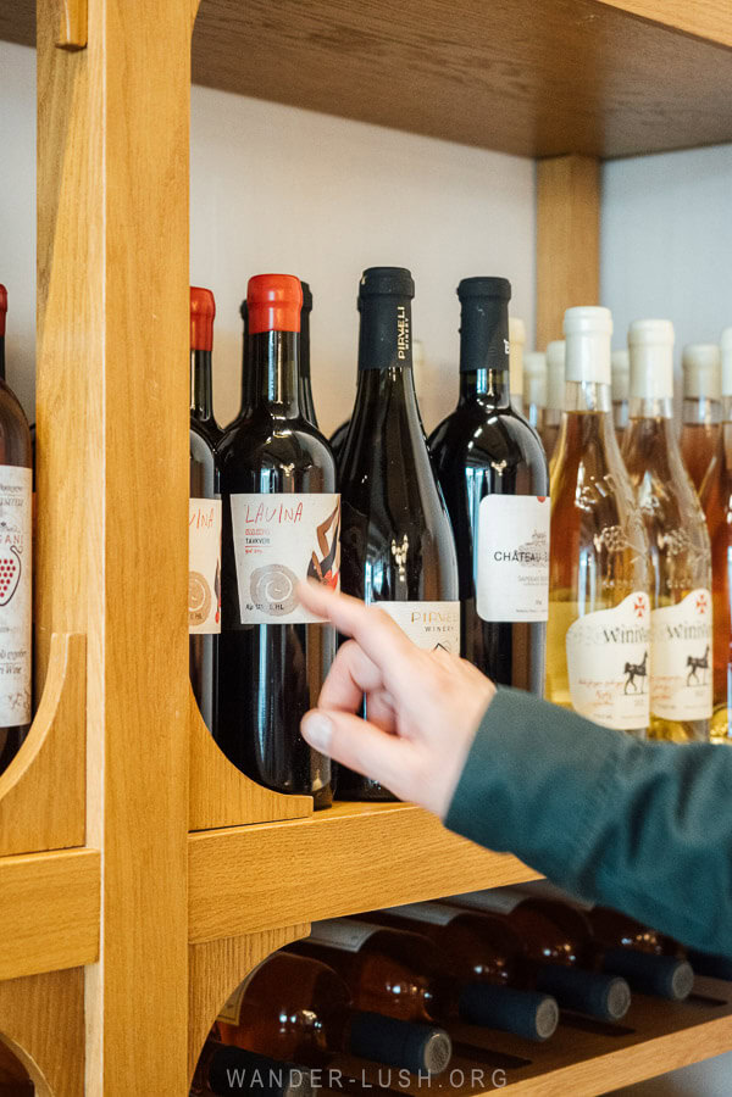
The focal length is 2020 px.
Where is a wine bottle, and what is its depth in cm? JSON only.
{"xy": [275, 560], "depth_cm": 105.6}
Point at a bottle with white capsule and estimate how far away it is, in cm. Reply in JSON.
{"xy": [594, 549], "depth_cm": 131.2}
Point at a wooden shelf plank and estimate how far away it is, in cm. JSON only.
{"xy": [332, 867], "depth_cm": 105.4}
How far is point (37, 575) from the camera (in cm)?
100.1
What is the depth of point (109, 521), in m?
0.958
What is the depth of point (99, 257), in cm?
96.2
